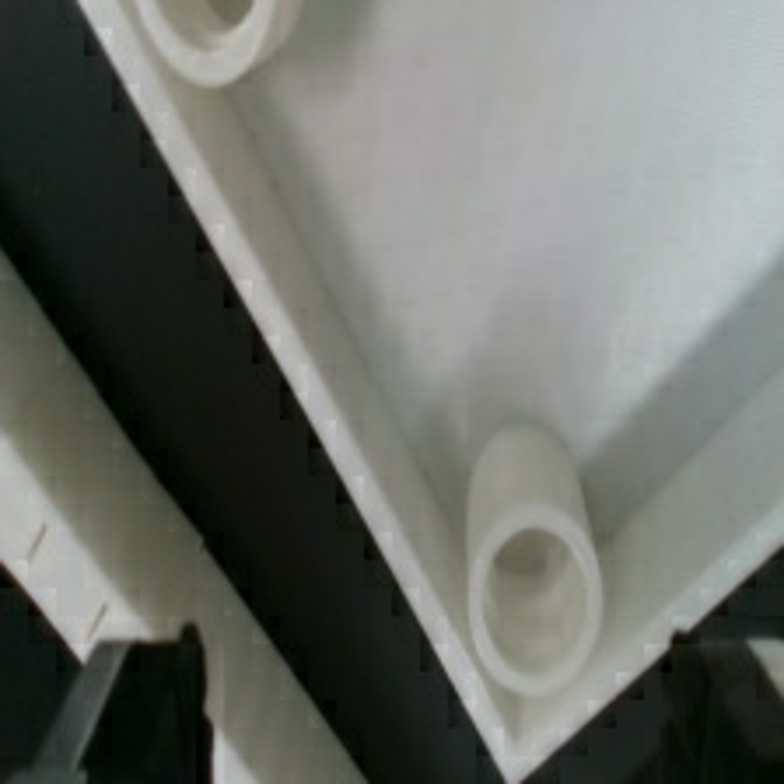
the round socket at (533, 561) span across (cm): 3.1
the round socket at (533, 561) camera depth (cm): 16.4
